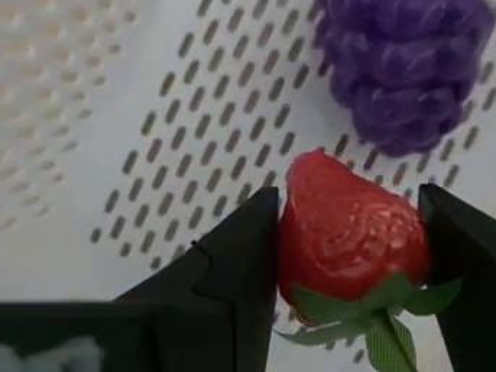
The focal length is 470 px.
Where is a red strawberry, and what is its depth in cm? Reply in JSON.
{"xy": [353, 241], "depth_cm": 8.6}
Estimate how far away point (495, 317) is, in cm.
6.8
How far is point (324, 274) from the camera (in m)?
0.08
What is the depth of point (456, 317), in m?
0.08
